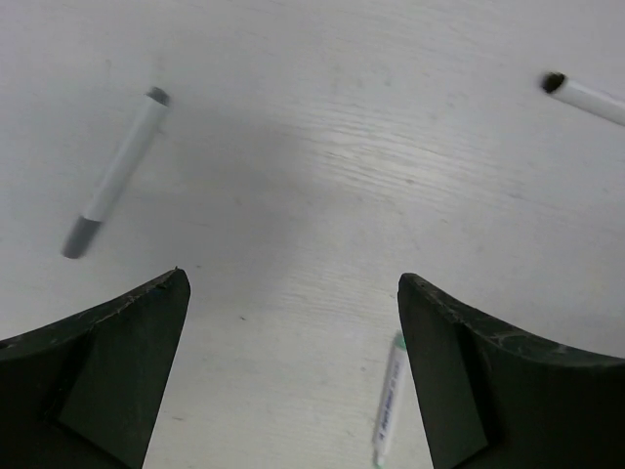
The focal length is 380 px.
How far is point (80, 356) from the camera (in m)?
0.081
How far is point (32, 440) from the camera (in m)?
0.069
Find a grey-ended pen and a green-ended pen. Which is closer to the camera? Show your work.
Grey-ended pen: at (116, 172), depth ≈ 24.3 cm
Green-ended pen: at (388, 401), depth ≈ 28.5 cm
Compare the depths: 24.3 < 28.5
Answer: grey-ended pen
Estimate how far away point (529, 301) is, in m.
0.272
